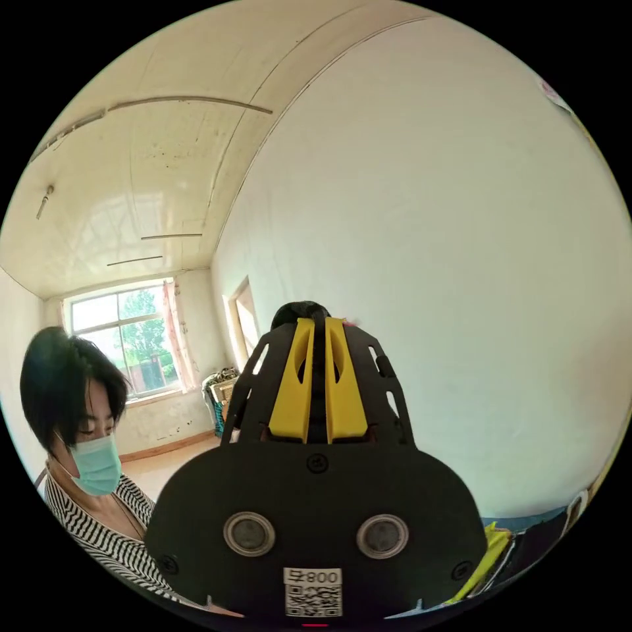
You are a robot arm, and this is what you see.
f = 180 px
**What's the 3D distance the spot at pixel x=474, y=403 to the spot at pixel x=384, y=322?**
50.3 cm

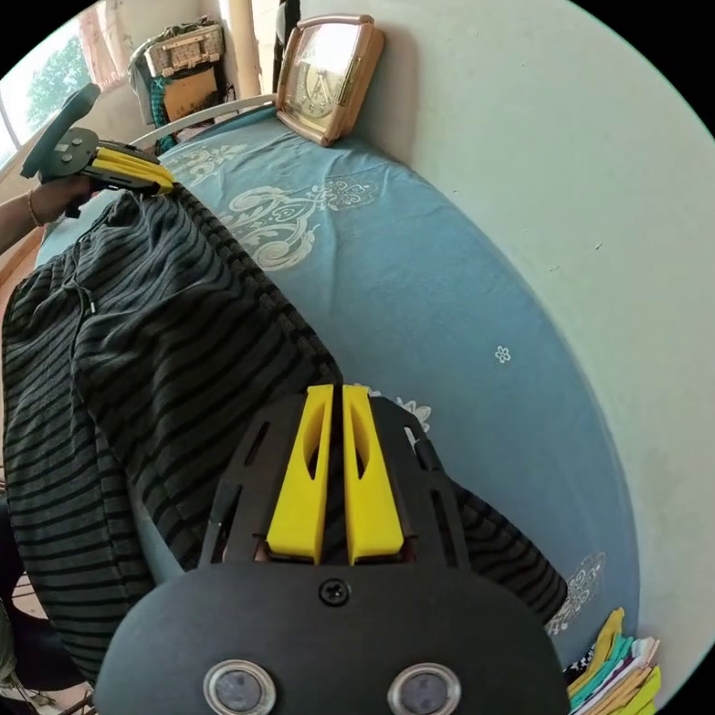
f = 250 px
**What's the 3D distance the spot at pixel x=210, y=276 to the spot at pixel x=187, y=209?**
19.5 cm

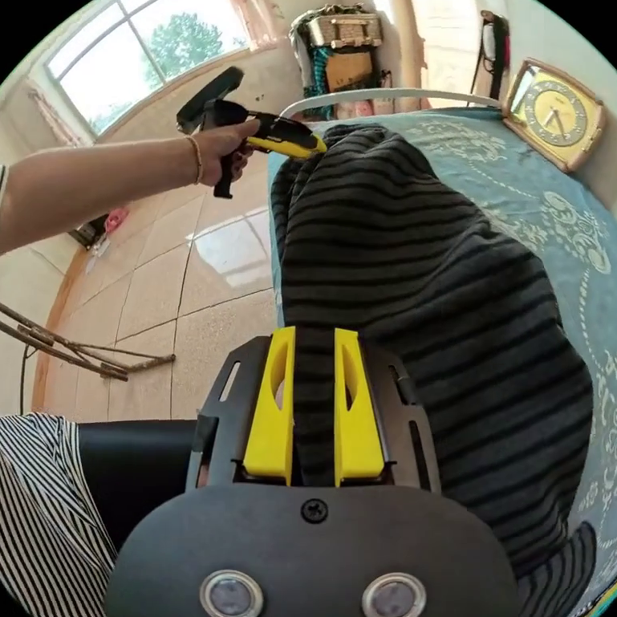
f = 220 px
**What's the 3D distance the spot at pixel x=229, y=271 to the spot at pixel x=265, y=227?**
33.8 cm

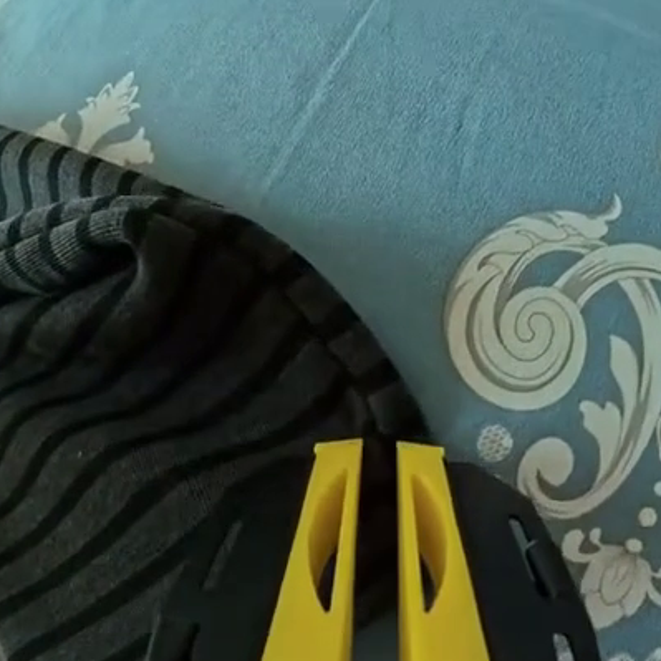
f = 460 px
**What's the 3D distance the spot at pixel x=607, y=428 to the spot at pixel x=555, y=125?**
15.7 cm

